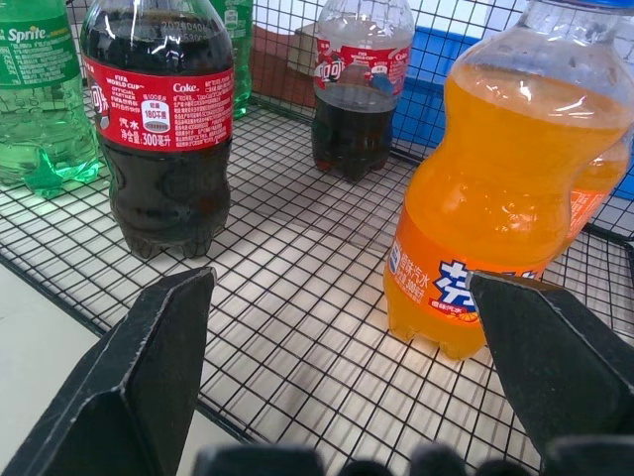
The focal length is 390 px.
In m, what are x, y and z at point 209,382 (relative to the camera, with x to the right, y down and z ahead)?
(-0.045, 0.062, 0.168)

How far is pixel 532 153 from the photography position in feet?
0.424

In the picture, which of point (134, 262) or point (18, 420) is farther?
point (134, 262)

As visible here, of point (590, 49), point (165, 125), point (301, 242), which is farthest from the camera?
point (301, 242)

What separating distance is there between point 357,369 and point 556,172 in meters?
0.116

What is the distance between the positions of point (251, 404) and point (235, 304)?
56mm

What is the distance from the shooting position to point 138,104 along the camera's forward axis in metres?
0.170

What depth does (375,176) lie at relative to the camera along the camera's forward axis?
330mm

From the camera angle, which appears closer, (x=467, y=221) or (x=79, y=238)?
(x=467, y=221)

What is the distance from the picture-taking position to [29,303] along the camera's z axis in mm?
189

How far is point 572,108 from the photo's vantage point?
0.399ft

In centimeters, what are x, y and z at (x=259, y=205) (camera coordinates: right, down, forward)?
(-3.8, -2.3, 27.7)

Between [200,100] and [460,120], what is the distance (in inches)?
4.41

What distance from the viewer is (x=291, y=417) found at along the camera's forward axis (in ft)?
0.526

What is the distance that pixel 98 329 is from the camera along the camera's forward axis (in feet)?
0.596

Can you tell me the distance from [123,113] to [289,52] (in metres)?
0.263

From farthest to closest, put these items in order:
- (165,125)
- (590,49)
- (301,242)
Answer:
(301,242) > (165,125) > (590,49)

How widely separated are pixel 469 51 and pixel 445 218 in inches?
2.46

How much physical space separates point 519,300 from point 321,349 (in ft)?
0.397

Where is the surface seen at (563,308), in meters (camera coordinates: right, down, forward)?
(0.046, 0.013, 0.071)

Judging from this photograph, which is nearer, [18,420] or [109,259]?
[18,420]

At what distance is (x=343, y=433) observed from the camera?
15.8 cm

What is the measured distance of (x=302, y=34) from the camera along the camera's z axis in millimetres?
385
